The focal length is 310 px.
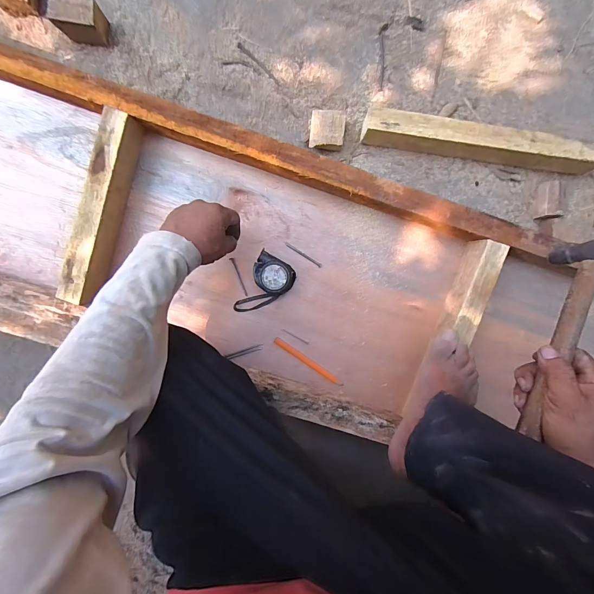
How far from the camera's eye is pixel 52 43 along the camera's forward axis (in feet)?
1.74

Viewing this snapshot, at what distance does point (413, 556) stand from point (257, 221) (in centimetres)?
46.7

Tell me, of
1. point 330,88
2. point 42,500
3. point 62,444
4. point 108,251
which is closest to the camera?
point 42,500

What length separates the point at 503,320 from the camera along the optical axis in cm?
57.4

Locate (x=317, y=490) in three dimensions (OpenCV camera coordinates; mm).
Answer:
(20, 187, 297)

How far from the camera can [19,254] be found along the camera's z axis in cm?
52.2

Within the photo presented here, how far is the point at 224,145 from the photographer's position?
1.504 feet

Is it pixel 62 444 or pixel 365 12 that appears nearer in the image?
pixel 62 444

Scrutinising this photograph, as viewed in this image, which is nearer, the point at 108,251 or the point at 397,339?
the point at 108,251

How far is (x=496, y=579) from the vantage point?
217 millimetres

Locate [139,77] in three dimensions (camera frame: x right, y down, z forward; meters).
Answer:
(-0.275, -0.384, 0.536)

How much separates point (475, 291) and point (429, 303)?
7.7 cm

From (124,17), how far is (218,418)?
67.3 cm

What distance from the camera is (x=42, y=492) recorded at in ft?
0.66

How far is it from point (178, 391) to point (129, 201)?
1.163 ft

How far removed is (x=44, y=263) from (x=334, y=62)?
0.61 m

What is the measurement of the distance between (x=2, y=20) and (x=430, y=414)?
36.59 inches

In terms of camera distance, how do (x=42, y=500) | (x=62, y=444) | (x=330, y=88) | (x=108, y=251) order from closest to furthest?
(x=42, y=500)
(x=62, y=444)
(x=108, y=251)
(x=330, y=88)

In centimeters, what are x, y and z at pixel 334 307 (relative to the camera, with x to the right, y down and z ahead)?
(6.7, 1.8, 54.5)

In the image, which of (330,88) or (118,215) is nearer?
(118,215)

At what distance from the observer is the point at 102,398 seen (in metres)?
0.26

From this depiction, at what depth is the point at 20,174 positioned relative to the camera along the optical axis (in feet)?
1.67

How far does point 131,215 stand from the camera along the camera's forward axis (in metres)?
0.52
